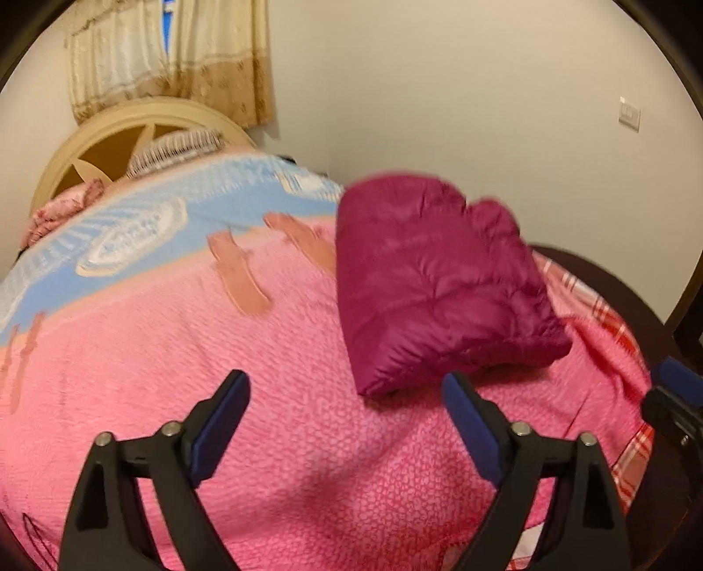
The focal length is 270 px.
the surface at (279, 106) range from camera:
1567 millimetres
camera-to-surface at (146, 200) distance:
699 millimetres
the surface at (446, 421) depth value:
191 millimetres
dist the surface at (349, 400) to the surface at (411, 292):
99 millimetres
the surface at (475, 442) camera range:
71 millimetres
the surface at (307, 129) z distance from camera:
1778 millimetres
